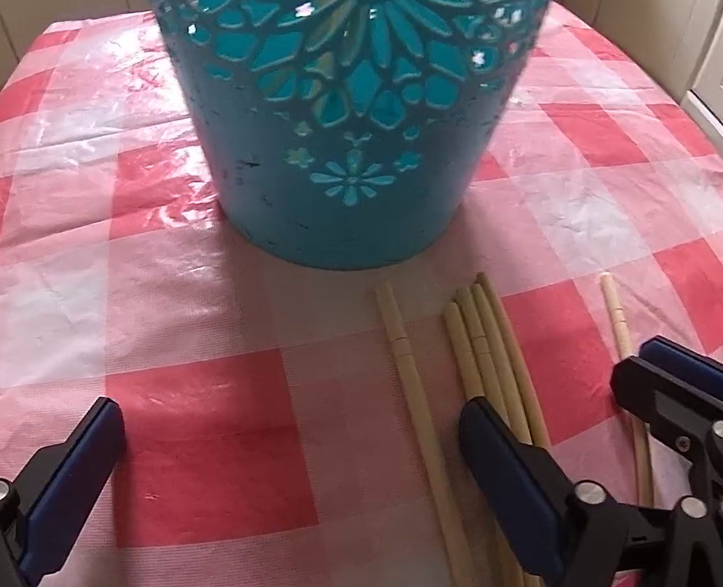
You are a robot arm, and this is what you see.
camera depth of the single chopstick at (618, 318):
5.8 inches.
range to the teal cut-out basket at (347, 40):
2.8 inches.
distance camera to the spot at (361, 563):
3.8 inches.
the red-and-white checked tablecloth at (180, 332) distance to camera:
4.9 inches.
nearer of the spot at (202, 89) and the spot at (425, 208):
The spot at (202, 89).
